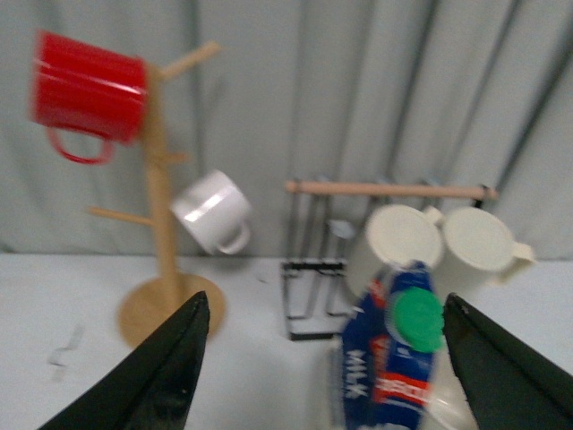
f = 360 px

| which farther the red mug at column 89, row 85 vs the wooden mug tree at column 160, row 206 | wooden mug tree |
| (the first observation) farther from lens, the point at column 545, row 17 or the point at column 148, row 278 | point at column 148, row 278 |
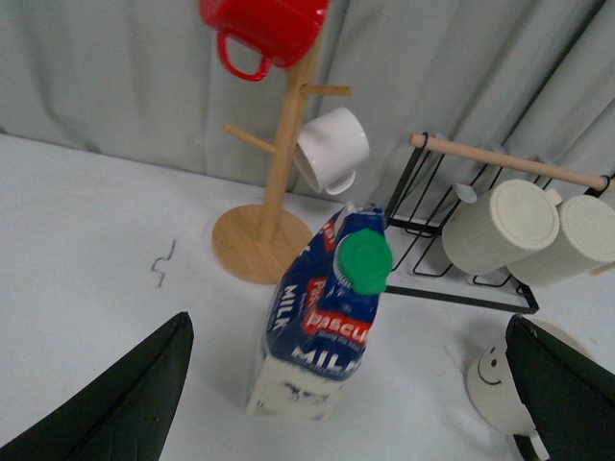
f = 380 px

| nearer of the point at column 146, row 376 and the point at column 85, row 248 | point at column 146, row 376 |
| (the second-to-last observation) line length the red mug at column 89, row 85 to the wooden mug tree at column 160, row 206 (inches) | 5 |
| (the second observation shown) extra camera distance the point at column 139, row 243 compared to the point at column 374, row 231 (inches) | 9 |
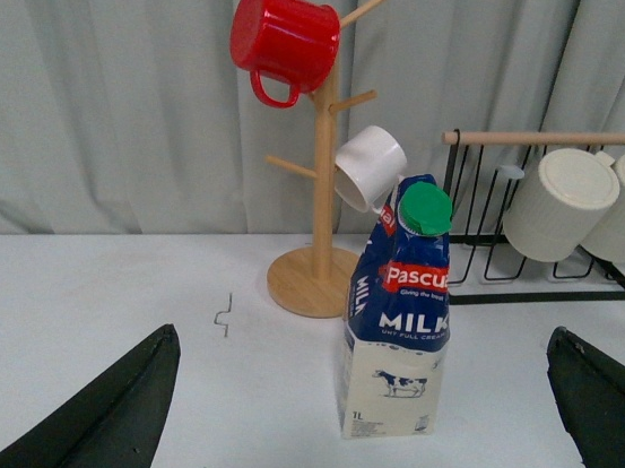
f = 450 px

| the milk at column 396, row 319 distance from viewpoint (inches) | 11 |
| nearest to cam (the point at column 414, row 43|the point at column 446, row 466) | point at column 446, row 466 |
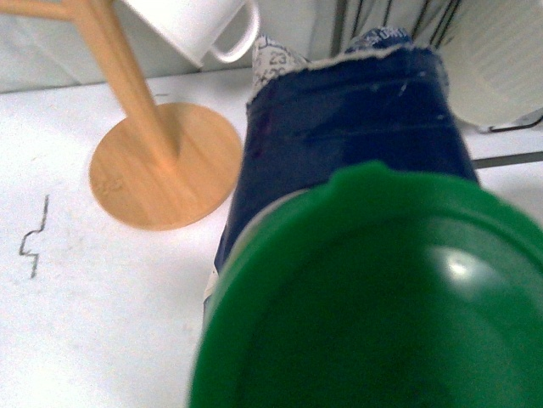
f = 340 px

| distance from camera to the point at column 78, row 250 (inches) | 10 |
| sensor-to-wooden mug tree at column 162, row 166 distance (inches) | 11 |
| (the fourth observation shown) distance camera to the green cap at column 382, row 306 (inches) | 3 |
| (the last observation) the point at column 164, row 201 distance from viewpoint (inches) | 10 |
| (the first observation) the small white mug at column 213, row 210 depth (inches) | 14 |
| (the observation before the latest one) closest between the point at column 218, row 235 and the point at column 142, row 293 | point at column 142, row 293 |
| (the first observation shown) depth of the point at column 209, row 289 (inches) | 18 |
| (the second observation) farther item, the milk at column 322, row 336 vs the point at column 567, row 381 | milk at column 322, row 336 |
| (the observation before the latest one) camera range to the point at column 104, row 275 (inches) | 22 |
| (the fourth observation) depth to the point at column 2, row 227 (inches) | 11 |
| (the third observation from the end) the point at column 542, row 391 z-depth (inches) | 3 |
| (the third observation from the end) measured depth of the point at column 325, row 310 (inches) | 8 |
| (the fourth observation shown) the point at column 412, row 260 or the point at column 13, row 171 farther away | point at column 13, row 171 |
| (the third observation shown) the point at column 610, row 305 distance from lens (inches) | 20 |
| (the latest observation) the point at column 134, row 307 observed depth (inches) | 9 |
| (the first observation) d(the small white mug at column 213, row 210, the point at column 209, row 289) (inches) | 6 |
